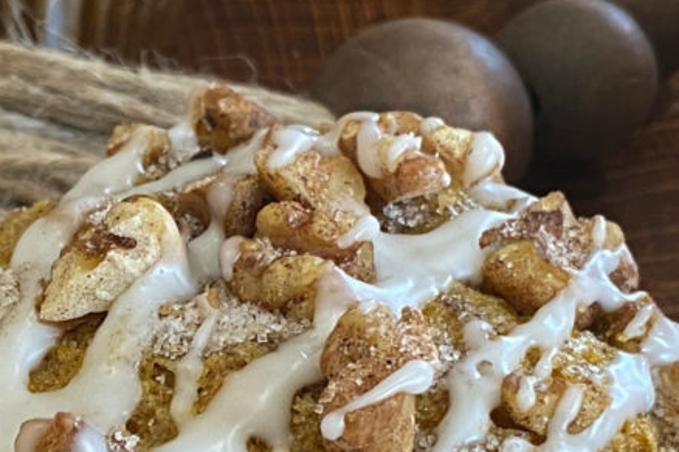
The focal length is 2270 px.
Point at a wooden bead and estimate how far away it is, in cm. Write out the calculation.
Location: (431, 81)
Edges: (334, 53), (530, 109)
Size in the image = √((530 - 334)² + (109 - 53)²) = 204 px
Real size ≈ 2.5 cm
Depth = focal length · real size / size in the image = 2270 · 2.5 / 204 = 27.8 cm
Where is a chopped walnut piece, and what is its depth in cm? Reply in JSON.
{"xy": [365, 372], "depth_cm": 19.7}
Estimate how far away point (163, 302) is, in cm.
21.2
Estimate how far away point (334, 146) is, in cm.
22.1
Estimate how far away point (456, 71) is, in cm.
27.1
